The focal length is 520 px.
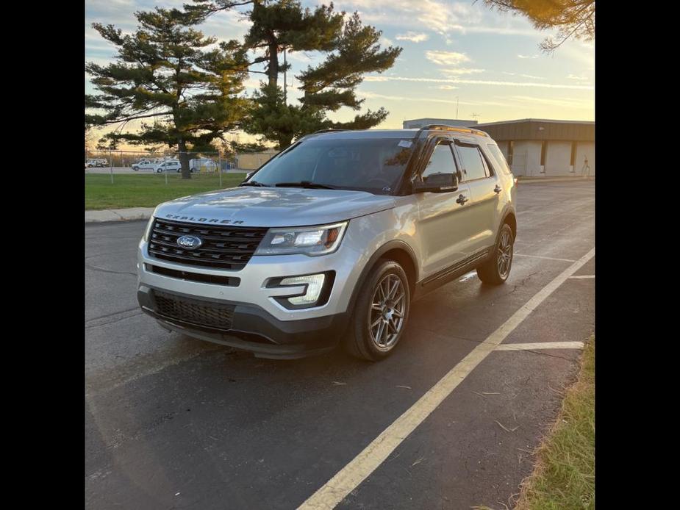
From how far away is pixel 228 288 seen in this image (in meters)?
3.46

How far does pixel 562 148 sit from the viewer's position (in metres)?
47.9

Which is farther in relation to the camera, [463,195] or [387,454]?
[463,195]

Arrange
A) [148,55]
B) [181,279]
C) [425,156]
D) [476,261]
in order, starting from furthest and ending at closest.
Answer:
[148,55], [476,261], [425,156], [181,279]

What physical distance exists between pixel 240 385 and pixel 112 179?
28141mm

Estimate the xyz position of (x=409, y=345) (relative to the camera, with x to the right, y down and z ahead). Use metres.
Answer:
(0.61, 0.80, 4.59)

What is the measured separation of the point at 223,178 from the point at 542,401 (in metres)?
33.0

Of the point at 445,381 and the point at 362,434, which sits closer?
the point at 362,434

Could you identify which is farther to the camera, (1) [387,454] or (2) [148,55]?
(2) [148,55]

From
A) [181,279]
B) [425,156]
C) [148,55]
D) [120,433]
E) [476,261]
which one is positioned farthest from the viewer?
[148,55]

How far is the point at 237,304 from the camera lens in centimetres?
344

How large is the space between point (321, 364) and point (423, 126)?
2685mm

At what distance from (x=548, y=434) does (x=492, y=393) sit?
61 centimetres

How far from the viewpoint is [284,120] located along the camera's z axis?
2638cm

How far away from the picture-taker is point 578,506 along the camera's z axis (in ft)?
7.75

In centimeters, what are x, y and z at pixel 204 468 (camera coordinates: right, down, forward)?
(-72, 113, 274)

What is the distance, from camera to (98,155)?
29094 mm

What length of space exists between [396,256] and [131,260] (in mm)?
5301

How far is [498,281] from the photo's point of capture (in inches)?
261

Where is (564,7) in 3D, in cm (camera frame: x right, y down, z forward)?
(348, -383, 800)

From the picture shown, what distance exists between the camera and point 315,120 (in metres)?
27.5

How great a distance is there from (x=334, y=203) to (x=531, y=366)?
2.04 meters

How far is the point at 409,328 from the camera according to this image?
197 inches
